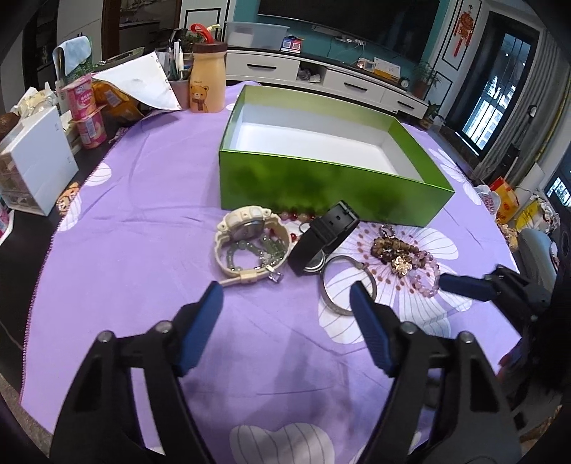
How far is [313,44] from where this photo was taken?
1507 mm

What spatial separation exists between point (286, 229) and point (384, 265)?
11.8 centimetres

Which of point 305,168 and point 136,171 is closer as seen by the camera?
point 305,168

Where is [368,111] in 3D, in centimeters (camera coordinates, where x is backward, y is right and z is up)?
(-32.9, 14.7, 20.3)

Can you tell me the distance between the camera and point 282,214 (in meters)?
0.229

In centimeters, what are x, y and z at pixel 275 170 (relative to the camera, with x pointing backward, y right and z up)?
(-18.6, -0.9, 4.9)

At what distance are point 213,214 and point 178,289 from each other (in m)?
0.085

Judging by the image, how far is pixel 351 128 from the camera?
35.9 centimetres

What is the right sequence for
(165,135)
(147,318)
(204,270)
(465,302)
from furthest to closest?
(165,135)
(465,302)
(204,270)
(147,318)

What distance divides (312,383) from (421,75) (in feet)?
8.954

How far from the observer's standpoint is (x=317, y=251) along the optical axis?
0.166 m

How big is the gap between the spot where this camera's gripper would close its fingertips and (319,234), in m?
0.049

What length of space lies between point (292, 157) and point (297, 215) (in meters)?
0.073

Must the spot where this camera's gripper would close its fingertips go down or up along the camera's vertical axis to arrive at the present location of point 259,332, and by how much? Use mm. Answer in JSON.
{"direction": "down", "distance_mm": 48}

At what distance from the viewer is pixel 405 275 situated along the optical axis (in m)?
0.215

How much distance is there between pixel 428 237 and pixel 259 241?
9.12 inches

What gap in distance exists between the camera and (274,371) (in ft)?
0.456

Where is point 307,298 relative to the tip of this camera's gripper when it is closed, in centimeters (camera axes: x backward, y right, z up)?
(-5.1, 2.0, -2.7)

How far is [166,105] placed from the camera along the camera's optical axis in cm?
29.2

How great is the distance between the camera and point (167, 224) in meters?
0.197

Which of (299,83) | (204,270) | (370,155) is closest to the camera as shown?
(204,270)

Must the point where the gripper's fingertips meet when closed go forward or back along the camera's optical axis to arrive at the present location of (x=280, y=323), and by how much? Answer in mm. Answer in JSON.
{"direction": "forward", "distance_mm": 33}

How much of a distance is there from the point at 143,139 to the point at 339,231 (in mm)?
324

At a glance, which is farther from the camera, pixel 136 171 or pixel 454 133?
pixel 454 133

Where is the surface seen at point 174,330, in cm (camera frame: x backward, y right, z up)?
(-6.9, -4.2, -3.9)

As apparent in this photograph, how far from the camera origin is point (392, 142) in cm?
34.8
